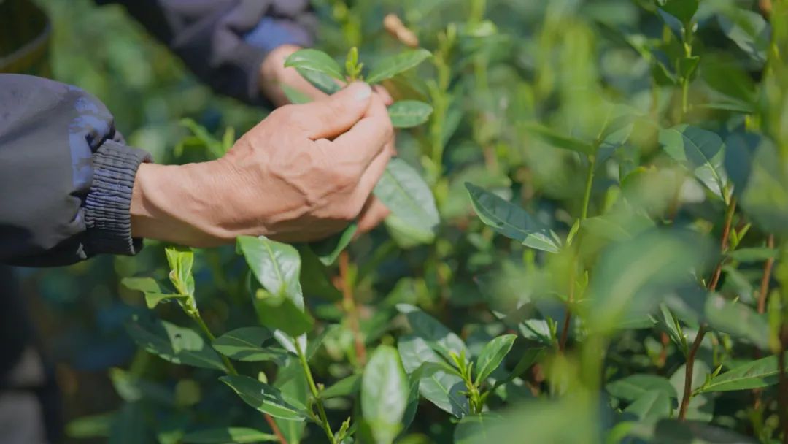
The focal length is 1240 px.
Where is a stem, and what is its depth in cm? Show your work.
Position in the image: (352, 307)
Endpoints: (341, 253), (362, 366)
Size in pixels = sqrt((362 - 341)**2 + (366 - 253)**2) = 115 px
Physical size ~ 8.8 cm
Distance from the camera = focal length * physical size / size in pixels = 1240 * 8.8 / 115 = 94.9 cm
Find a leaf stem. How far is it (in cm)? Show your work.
Position in the image: (690, 373)
Endpoints: (680, 420), (701, 325)
Size in pixels = sqrt((701 - 680)**2 + (420 - 325)**2) = 97 px
Physical size ~ 5.6 cm
Distance from the camera = focal length * physical size / size in pixels = 1240 * 5.6 / 97 = 71.6 cm
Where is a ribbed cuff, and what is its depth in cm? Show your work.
Position in the image: (111, 199)
Endpoints: (107, 253), (118, 143)
Size in pixels = sqrt((118 - 107)**2 + (253 - 143)**2) = 111 px
Physical size ~ 7.4 cm
Distance from the camera = focal length * physical size / size in pixels = 1240 * 7.4 / 111 = 82.7 cm
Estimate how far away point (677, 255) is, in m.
0.607
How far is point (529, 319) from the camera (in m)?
0.819
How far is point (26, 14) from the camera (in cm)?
111.4
